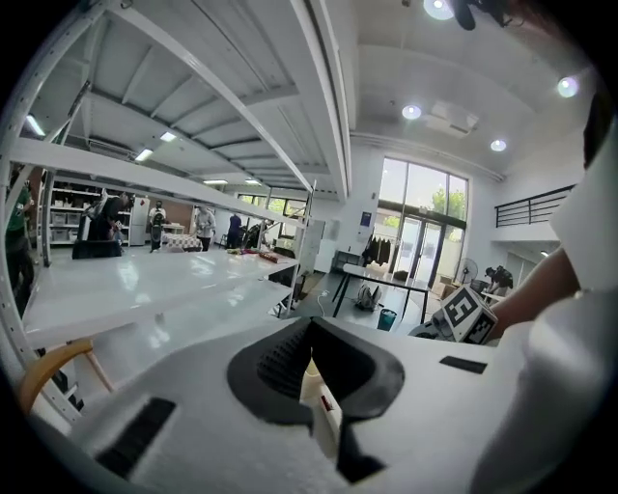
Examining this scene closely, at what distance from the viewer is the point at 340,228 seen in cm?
477.0

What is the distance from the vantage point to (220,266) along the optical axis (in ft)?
2.90

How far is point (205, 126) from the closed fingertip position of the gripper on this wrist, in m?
1.09

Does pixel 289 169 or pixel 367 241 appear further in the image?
pixel 367 241

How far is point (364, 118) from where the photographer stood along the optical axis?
3993mm

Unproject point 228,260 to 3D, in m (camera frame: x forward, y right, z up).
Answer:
(1.054, -0.626, -0.133)

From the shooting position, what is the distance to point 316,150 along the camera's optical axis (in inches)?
97.83

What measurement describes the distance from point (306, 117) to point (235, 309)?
244.4 centimetres

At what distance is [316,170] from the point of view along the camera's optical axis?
119.58 inches

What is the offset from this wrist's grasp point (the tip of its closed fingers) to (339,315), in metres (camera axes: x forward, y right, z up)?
(1.899, 0.459, -1.022)

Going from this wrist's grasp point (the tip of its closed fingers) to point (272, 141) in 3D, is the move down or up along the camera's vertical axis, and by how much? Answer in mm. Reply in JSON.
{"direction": "up", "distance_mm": 670}

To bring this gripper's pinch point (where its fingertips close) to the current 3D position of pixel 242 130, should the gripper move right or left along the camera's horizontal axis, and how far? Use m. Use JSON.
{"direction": "left", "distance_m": 0.376}

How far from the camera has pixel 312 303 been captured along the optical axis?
227.6 cm

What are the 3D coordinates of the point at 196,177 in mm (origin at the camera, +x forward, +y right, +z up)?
(4140, -3966, 2393)

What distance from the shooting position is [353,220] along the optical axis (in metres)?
4.68

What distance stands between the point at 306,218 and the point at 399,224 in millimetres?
4220

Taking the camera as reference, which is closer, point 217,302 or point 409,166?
point 217,302

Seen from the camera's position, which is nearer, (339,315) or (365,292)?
(339,315)

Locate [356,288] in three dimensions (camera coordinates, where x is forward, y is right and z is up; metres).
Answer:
(3.348, 1.184, -1.095)

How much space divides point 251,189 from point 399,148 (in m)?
5.89

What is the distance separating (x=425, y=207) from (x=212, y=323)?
20.194 feet

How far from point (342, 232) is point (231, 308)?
4209mm

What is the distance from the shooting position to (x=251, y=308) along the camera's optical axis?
113.9cm

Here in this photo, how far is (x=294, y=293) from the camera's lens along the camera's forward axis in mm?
2178

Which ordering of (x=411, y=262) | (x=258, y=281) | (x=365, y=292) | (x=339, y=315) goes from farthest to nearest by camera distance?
(x=411, y=262)
(x=365, y=292)
(x=339, y=315)
(x=258, y=281)

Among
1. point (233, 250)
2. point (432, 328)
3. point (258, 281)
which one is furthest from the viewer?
point (258, 281)

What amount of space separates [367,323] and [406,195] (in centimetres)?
462.7
